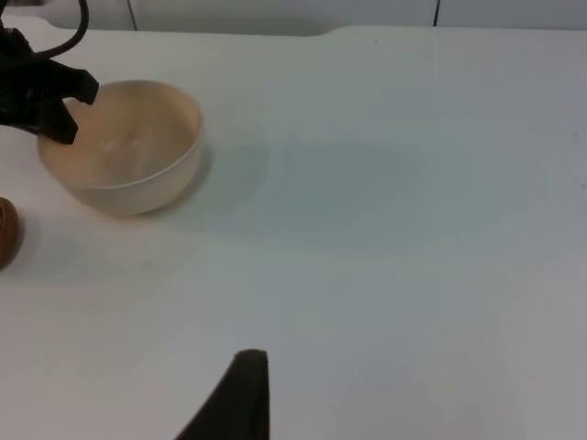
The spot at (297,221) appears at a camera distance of 0.513 meters.
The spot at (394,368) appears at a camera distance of 0.416 meters.
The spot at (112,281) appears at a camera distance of 0.477 meters.
